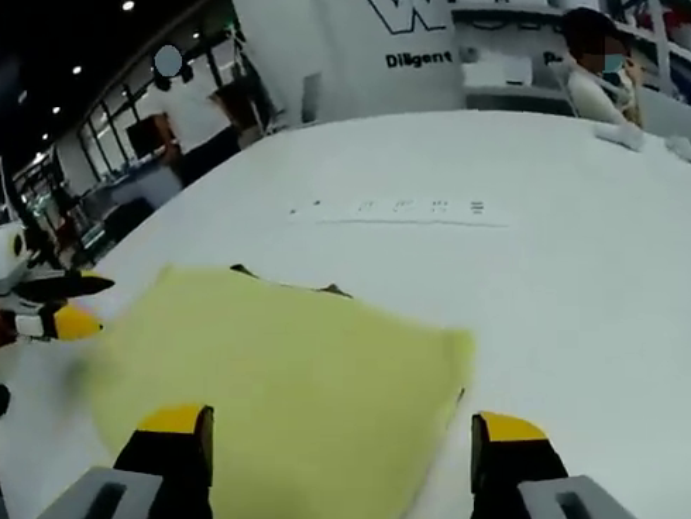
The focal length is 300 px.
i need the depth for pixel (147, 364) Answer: Approx. 8.5 in.
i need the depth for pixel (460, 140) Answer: Approx. 19.8 in.
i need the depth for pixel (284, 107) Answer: Approx. 85.1 in.
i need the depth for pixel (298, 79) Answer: Approx. 79.3 in.
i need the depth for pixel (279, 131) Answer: Approx. 88.7 in.
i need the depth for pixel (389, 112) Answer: Approx. 88.5 in.
